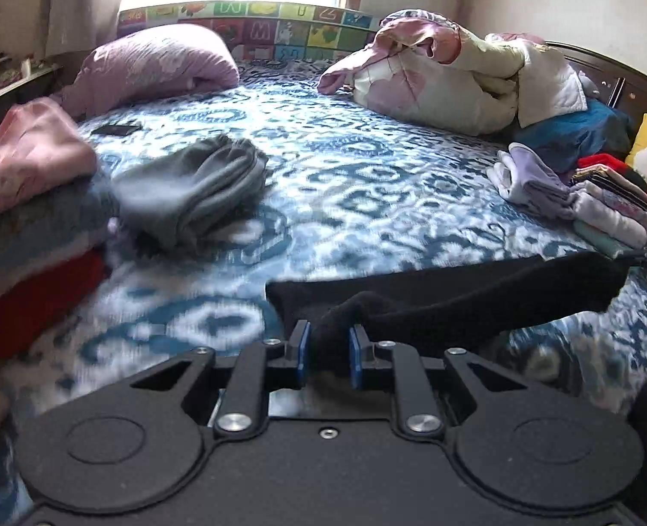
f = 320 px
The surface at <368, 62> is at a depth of 96.0 cm.
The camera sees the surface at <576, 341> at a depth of 32.1 cm.
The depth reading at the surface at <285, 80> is 131.1 cm.
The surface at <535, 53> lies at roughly 79.3 cm from the camera.
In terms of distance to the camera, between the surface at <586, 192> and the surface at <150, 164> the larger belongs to the surface at <586, 192>.
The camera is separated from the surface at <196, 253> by 36.6 cm.
